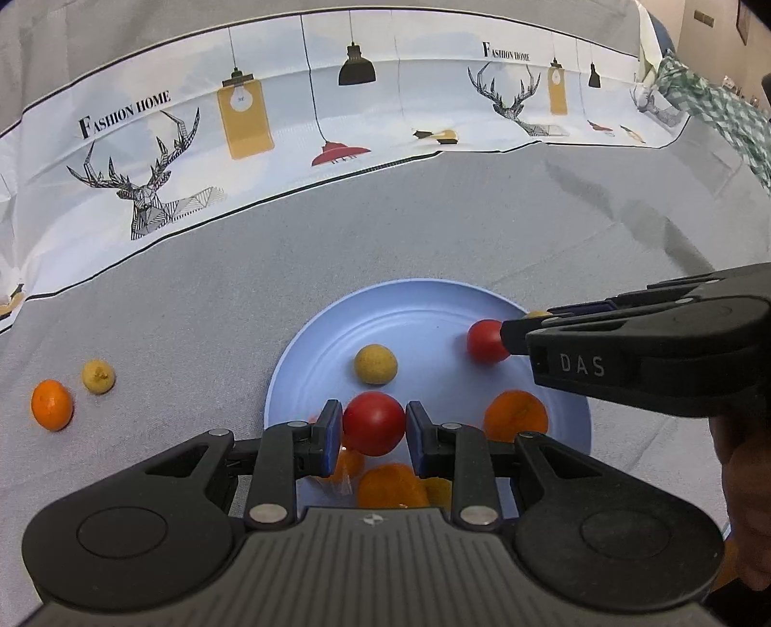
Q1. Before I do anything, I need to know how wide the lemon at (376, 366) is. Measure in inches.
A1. 1.1 in

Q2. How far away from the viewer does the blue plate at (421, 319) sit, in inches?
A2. 10.3 in

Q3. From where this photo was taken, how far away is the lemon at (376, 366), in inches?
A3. 8.7 in

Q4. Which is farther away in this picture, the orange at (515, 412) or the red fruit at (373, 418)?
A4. The orange

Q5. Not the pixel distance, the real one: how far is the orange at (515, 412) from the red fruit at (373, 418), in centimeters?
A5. 9.2 cm

